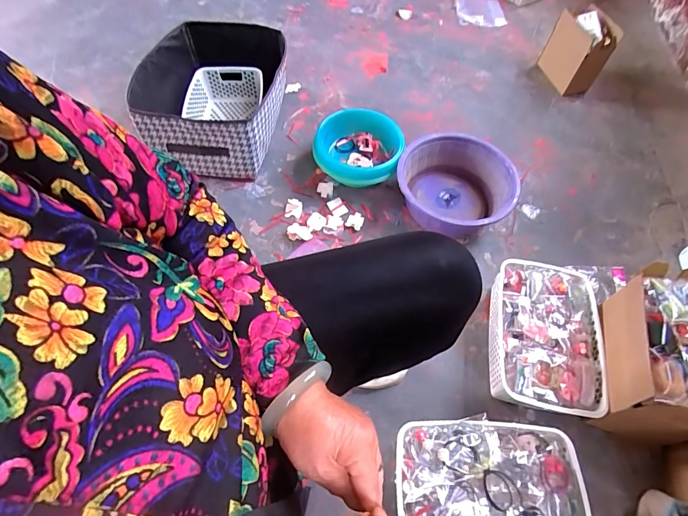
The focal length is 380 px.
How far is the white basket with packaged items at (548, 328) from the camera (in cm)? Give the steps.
Endpoints: (547, 264), (547, 411)
Physical size ≈ 29.8 cm
Size in the image = 411 − 264 = 147 px
Distance = focal length × physical size / size in the image = 380 × 29.8 / 147 = 77.0 cm
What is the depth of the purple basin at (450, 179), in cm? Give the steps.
Endpoints: (397, 184), (520, 184)
Physical size ≈ 30.6 cm
Size in the image = 520 − 397 = 123 px
Distance = focal length × physical size / size in the image = 380 × 30.6 / 123 = 94.5 cm
